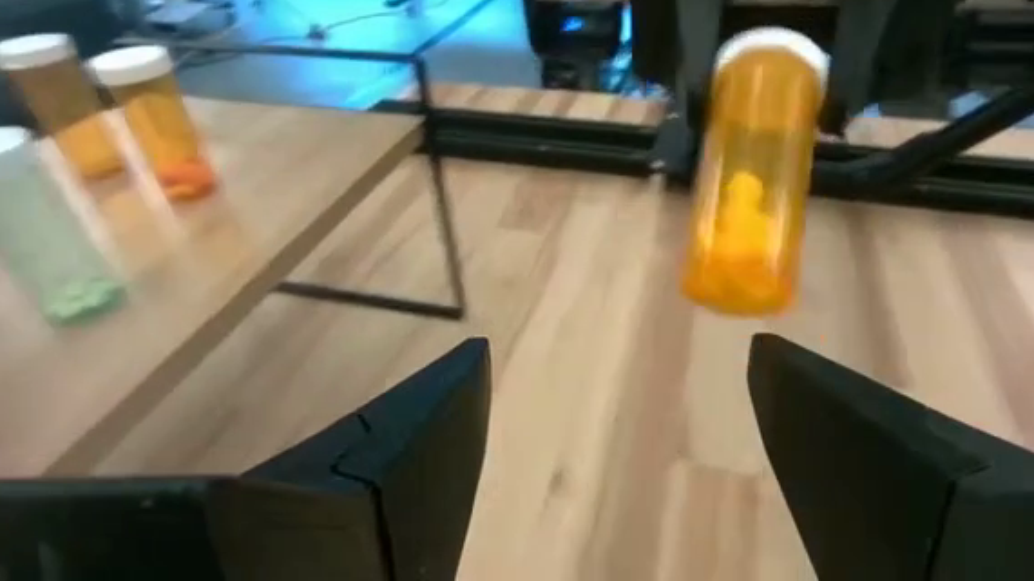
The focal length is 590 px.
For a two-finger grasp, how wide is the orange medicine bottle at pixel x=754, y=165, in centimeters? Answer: about 2.3 cm
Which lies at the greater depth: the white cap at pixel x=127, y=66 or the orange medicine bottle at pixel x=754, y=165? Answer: the white cap
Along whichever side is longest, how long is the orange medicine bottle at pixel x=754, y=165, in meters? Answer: about 0.065 m
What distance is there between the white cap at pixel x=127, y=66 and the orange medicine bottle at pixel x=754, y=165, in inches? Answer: about 9.4 in
